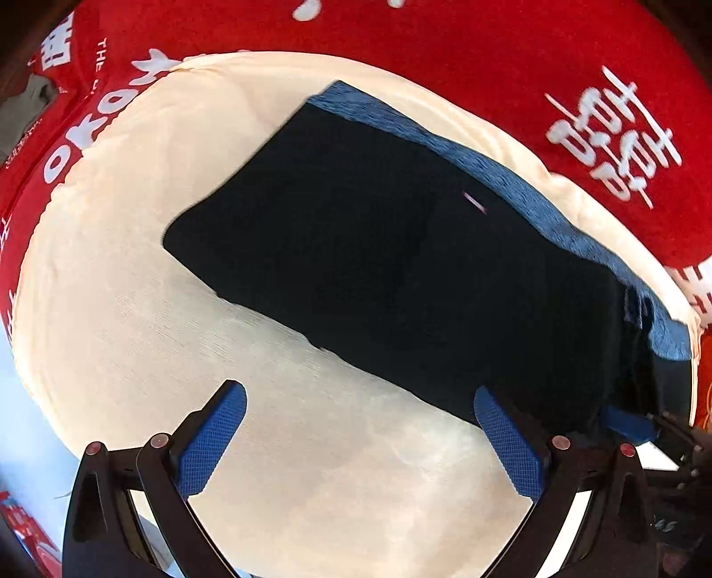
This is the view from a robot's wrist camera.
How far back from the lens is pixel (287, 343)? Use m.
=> 0.161 metres
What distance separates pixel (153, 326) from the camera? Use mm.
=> 152 millimetres
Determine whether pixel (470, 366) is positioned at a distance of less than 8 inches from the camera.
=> yep
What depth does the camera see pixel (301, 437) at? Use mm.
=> 148 millimetres
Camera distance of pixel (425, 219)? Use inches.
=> 6.4 inches
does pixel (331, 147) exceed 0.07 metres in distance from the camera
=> yep
